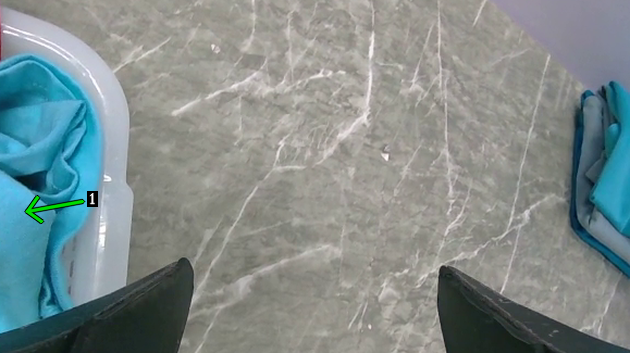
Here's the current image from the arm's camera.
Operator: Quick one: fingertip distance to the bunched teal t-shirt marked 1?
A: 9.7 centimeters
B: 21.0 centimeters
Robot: A
